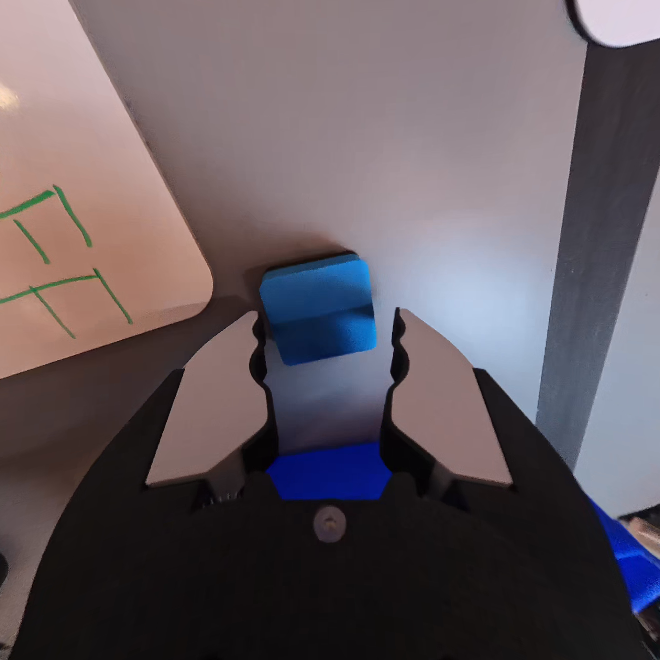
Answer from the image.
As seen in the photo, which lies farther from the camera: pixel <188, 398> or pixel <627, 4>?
pixel <627, 4>
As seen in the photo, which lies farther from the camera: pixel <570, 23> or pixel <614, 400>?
pixel <614, 400>
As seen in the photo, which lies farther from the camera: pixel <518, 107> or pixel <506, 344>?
pixel <506, 344>
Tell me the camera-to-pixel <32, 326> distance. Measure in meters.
0.137 metres
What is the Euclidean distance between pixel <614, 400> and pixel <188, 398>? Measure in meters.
0.311 metres
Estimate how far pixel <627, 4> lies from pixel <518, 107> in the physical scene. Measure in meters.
0.044 metres
